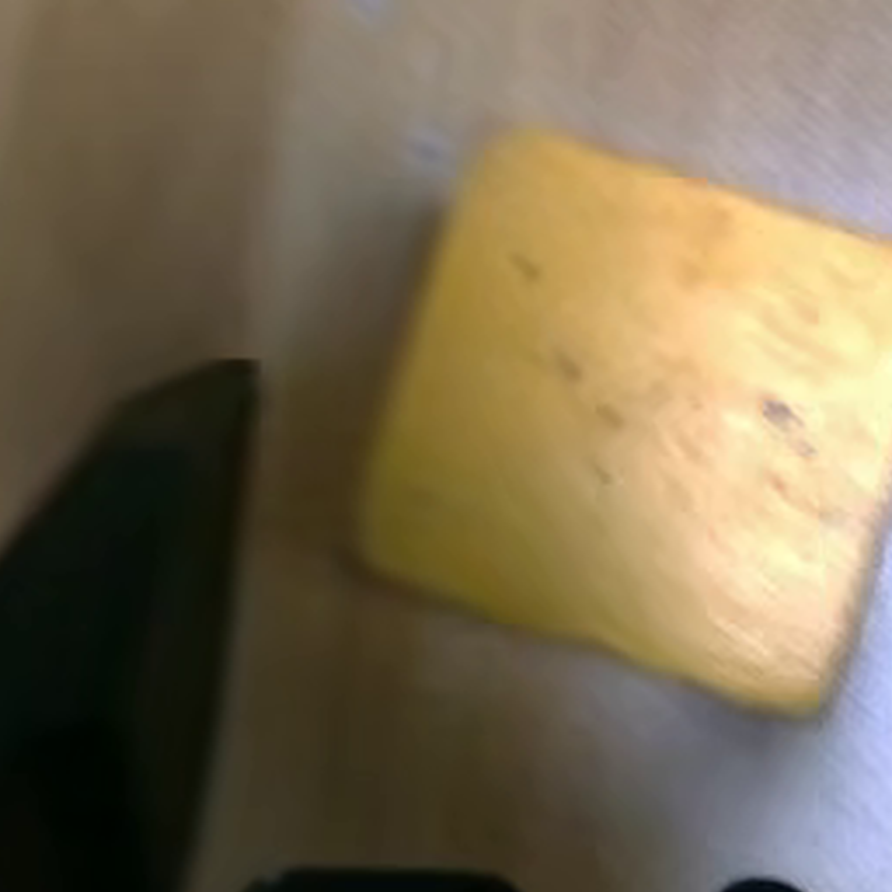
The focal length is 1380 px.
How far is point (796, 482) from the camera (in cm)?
9.2
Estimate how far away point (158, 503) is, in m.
0.09
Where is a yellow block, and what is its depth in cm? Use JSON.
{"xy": [660, 395], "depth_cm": 9.3}
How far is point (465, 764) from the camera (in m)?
0.13
